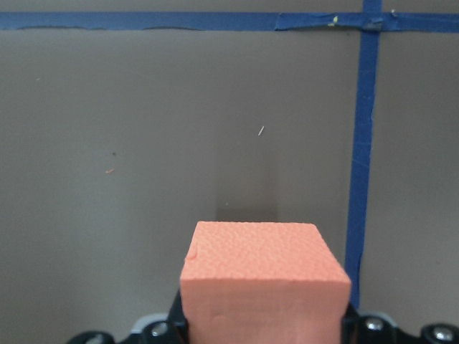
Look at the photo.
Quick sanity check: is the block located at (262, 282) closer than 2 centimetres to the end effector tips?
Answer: Nope
